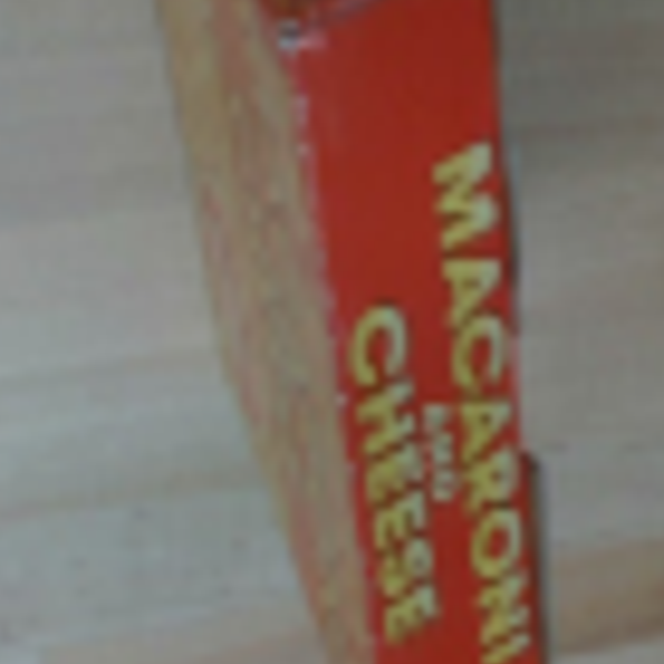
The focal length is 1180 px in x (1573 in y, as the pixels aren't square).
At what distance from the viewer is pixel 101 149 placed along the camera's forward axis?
1.125ft

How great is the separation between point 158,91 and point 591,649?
0.23m

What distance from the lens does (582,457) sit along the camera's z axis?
42.4cm

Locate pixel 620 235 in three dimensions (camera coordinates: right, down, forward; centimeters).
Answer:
(9.5, -2.3, 40.3)

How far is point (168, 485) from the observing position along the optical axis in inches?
15.02

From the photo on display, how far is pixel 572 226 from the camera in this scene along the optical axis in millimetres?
396

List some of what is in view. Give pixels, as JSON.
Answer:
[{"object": "box", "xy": [360, 293]}]

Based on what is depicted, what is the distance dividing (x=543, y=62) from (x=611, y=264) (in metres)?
0.06

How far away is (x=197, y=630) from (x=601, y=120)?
0.597 ft

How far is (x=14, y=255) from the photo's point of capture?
0.35 m

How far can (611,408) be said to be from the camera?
0.42 m

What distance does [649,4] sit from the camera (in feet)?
1.25

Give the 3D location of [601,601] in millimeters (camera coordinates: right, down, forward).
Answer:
(100, 75, 446)

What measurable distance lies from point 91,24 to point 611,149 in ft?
0.55

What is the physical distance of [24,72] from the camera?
33.0cm
